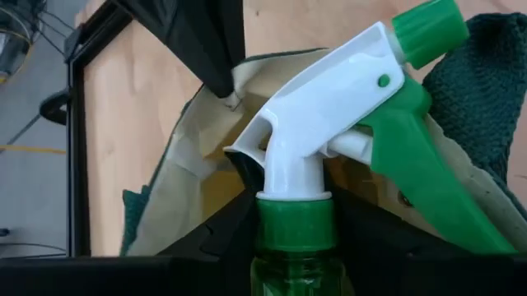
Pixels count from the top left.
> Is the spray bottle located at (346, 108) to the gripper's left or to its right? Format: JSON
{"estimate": "right"}
